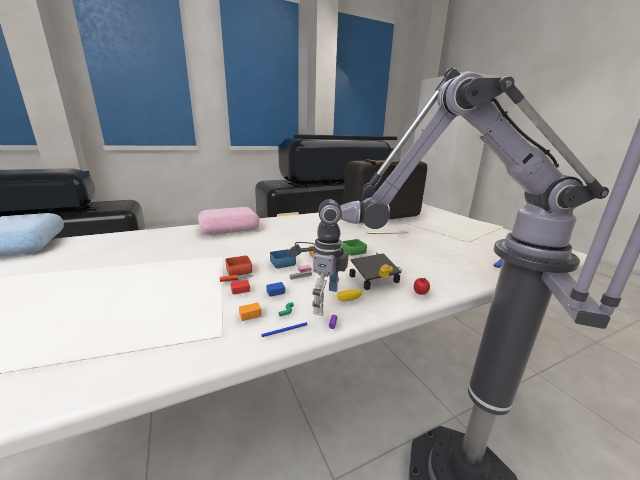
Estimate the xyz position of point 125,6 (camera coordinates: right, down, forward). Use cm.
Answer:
(-187.5, -225.1, 279.2)

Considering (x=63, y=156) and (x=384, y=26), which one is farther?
(x=384, y=26)

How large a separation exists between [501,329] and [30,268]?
1414mm

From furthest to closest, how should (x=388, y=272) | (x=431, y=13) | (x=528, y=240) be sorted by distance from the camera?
(x=431, y=13) > (x=388, y=272) > (x=528, y=240)

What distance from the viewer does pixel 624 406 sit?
1.341 metres

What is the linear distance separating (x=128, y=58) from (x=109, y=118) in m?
0.631

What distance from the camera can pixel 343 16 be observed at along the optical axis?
11.999ft

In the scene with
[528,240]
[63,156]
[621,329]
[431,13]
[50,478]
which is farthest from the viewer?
[431,13]

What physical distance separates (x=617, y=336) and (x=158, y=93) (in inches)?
173.78

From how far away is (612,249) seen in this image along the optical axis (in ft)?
9.110

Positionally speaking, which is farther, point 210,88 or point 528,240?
point 210,88

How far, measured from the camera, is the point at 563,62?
9.630ft

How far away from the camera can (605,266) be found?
280.3 centimetres

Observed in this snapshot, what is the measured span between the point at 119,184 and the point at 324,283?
3573 millimetres

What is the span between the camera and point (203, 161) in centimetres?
359.1

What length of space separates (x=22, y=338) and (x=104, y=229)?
6.431ft

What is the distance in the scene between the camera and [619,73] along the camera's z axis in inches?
101.64

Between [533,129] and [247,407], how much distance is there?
3907 millimetres

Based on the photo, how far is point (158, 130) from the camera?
3.232 meters

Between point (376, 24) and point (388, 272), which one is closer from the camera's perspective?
point (388, 272)

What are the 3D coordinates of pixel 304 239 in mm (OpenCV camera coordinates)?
(-66, -2, 1240)

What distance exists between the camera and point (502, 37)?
3431mm

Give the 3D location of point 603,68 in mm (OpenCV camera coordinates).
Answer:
(2616, -1583, 2672)
